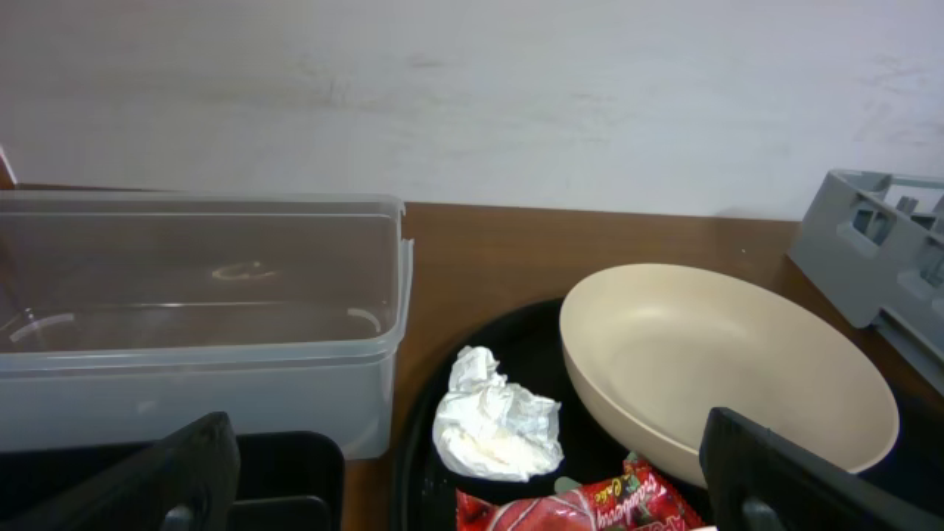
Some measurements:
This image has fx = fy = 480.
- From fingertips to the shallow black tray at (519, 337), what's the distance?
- About 29.5 centimeters
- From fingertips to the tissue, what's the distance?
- About 20.4 centimeters
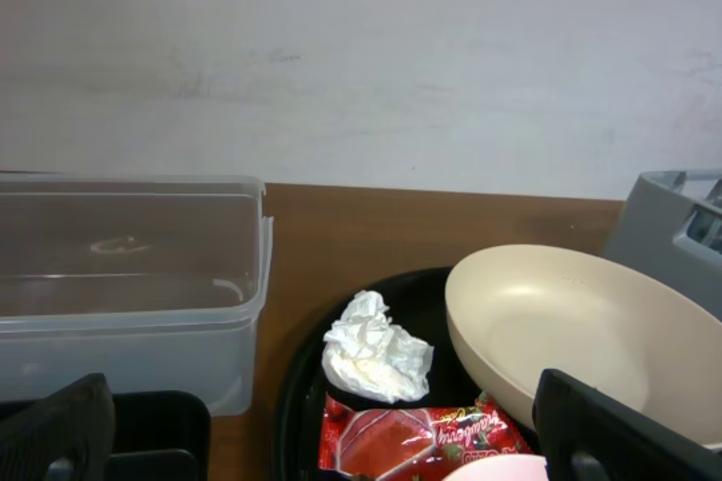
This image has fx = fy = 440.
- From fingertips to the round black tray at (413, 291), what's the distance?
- About 32.5 centimeters
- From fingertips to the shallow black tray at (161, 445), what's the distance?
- About 20.9 centimeters
